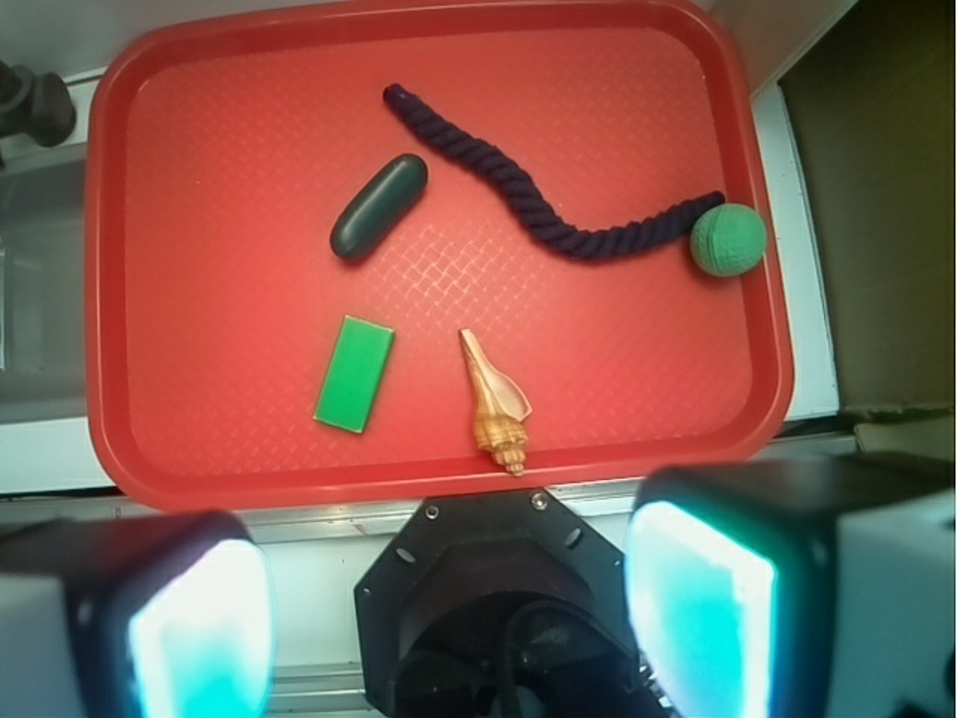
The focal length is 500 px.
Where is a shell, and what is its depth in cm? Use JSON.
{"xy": [494, 406], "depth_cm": 25.5}
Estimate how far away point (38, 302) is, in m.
0.279
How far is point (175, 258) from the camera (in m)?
0.276
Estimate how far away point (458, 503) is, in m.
0.256
